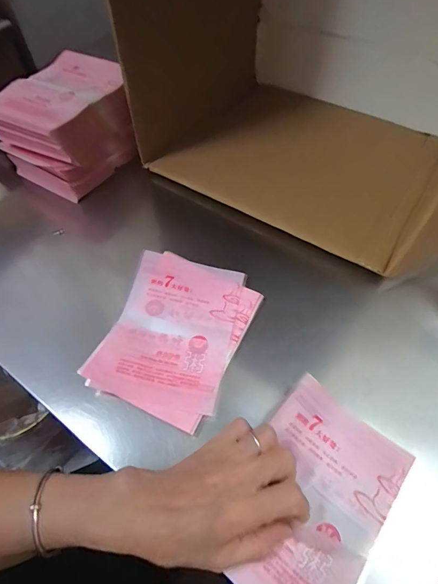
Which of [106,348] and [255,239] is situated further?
[255,239]

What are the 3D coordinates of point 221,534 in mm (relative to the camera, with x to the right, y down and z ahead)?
(2, 164, 253)

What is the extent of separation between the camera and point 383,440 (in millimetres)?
323

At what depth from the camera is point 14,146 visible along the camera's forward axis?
1.554ft

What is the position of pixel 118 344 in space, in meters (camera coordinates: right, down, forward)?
(-0.100, 0.052, 0.368)

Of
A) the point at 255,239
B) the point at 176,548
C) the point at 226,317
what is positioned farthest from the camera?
the point at 255,239

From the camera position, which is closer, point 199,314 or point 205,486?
point 205,486

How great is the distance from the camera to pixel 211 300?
1.327ft

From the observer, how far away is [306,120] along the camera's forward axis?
510 millimetres

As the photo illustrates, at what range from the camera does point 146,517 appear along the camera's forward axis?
0.263 m

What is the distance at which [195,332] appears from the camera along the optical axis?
1.272 ft

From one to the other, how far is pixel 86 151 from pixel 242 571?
1.571ft

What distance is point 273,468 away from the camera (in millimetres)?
283

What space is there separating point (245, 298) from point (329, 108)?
12.54 inches

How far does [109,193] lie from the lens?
1.758 ft

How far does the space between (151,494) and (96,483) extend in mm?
52

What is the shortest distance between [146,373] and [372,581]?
0.797 feet

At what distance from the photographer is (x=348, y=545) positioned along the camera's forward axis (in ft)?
0.929

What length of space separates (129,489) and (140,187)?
400mm

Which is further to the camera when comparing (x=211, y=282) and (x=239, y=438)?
(x=211, y=282)

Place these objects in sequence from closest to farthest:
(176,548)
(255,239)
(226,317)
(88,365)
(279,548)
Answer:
(176,548) < (279,548) < (88,365) < (226,317) < (255,239)

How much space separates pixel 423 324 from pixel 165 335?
28.6cm

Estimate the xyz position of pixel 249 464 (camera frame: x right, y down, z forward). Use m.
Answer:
(0.024, 0.131, 0.283)
